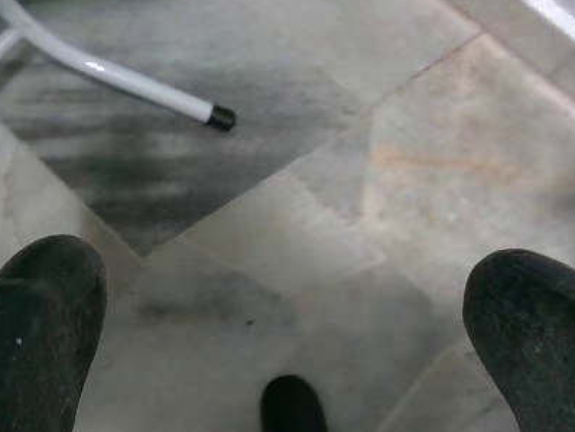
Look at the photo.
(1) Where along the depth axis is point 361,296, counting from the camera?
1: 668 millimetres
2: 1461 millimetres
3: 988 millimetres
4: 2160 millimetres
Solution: 1: 668 millimetres
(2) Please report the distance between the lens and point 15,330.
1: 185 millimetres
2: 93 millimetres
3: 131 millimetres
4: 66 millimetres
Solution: 4: 66 millimetres
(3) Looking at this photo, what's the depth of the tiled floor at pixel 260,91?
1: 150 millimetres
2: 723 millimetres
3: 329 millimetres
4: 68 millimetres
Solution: 2: 723 millimetres
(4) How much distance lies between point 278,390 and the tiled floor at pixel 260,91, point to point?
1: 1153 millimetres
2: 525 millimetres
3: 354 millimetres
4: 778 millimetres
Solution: 3: 354 millimetres
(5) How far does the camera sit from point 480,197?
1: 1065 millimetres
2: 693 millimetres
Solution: 2: 693 millimetres
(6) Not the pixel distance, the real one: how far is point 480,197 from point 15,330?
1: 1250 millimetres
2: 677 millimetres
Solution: 2: 677 millimetres
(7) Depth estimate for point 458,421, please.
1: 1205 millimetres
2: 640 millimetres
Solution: 2: 640 millimetres
